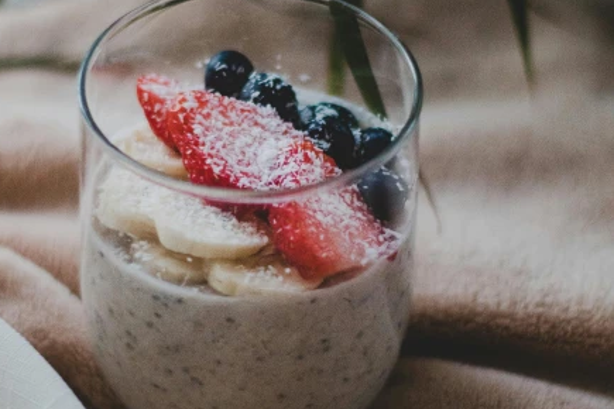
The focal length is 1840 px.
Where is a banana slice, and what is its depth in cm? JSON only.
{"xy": [206, 230], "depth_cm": 42.4}
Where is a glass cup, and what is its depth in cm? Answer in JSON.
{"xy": [244, 299], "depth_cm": 42.6}
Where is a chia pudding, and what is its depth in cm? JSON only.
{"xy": [243, 349], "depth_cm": 43.4}
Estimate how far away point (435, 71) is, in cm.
61.0
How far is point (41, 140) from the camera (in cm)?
55.9
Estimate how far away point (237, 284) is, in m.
0.424
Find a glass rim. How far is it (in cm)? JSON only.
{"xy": [219, 189], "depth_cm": 41.2}
